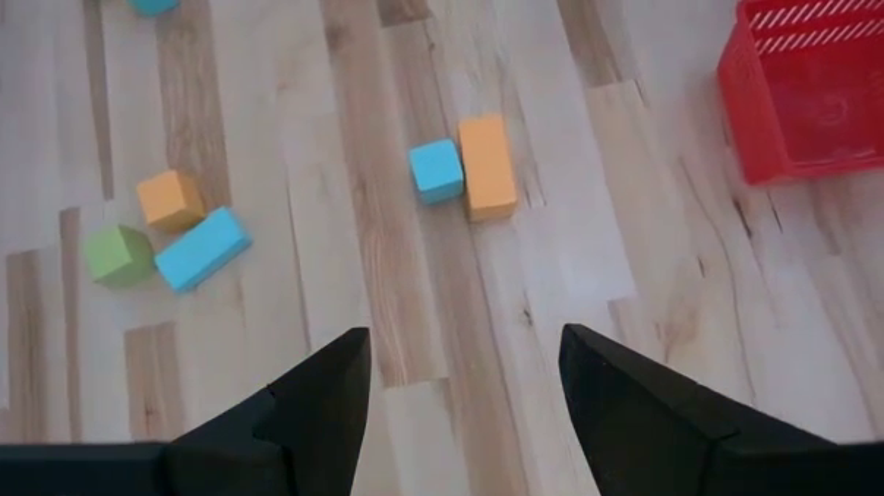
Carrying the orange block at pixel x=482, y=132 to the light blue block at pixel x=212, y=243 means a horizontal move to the left in the frame.
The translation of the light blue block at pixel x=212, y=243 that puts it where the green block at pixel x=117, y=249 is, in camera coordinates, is 2.4 inches left, 0.2 inches down and 0.4 inches back.
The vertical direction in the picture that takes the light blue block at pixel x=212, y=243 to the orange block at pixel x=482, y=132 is up.
